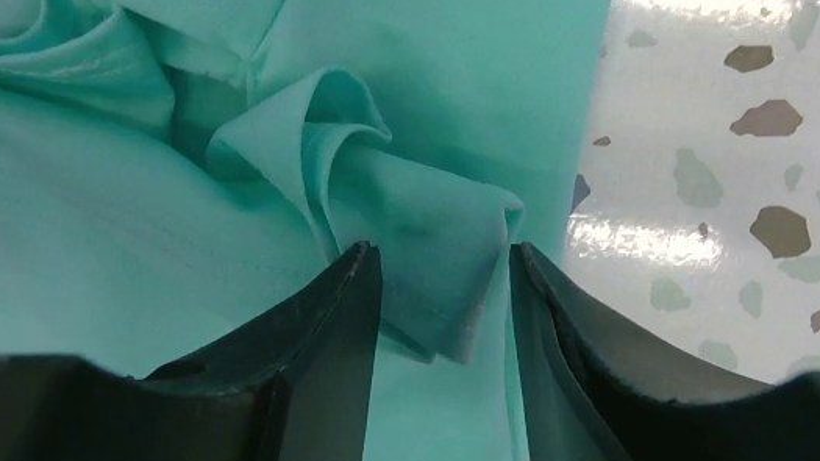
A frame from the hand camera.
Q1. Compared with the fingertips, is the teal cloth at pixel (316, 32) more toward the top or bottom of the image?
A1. The teal cloth at pixel (316, 32) is nearer the top of the image than the fingertips.

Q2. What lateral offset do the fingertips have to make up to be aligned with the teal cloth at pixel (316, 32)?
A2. From here, 3.6 cm to the left.

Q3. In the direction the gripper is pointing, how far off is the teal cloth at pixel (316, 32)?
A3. Roughly 6.1 cm.

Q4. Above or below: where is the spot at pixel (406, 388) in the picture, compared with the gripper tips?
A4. The spot at pixel (406, 388) appears below the gripper tips in the picture.

